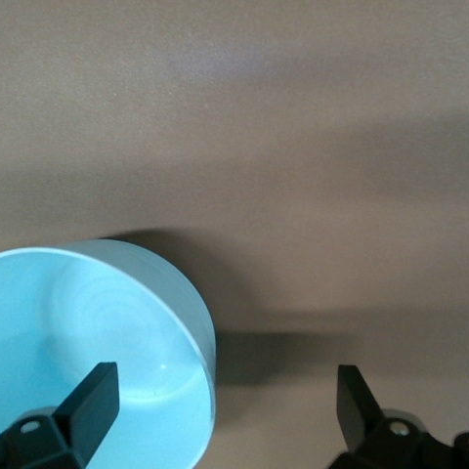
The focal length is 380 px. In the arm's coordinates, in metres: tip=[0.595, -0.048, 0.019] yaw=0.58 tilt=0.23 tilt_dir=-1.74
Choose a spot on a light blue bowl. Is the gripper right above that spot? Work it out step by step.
Light blue bowl: at (33, 315)
Going straight down, the gripper lands at: (231, 373)
Offset right in the picture ≈ -0.102 m
Offset up in the picture ≈ 0.014 m
Picture right, in the arm's axes = (cos(yaw), sin(yaw)) = (cos(0.58), sin(0.58)) = (0.836, 0.548)
Picture up, in the arm's axes = (-sin(yaw), cos(yaw)) = (-0.548, 0.836)
Move = offset right · picture right + offset up · picture up = -0.102 · (0.836, 0.548) + 0.014 · (-0.548, 0.836) = (-0.093, -0.044) m
Target = tip + move = (0.595, -0.048) + (-0.093, -0.044) = (0.502, -0.092) m
Length of the move = √((-0.093)² + (-0.044)²) = 0.103 m
Lined up (within 0.02 m)? 0.103 ≥ 0.02, so no
